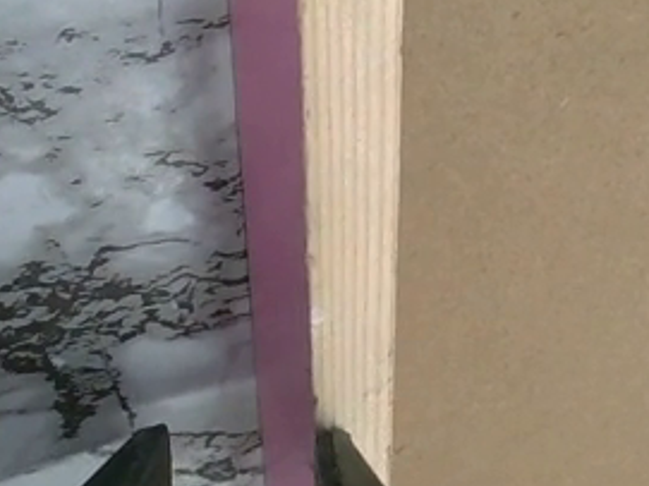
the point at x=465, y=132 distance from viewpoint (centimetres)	15.2
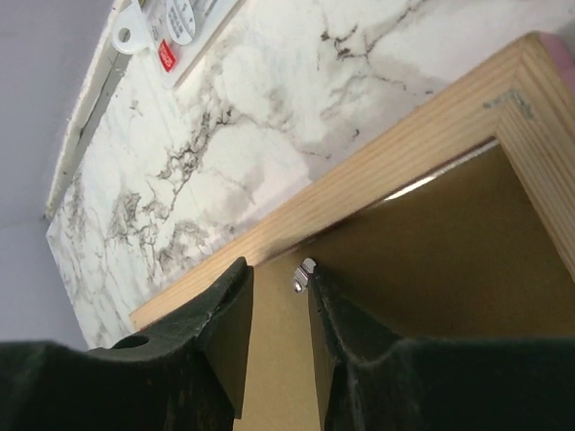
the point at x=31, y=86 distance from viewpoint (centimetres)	30.3
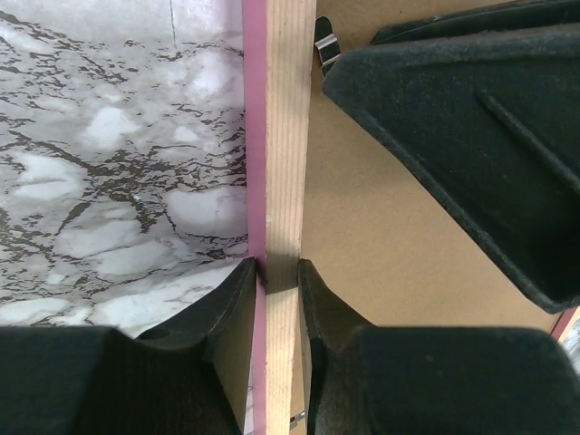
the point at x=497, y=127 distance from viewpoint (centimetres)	7.9
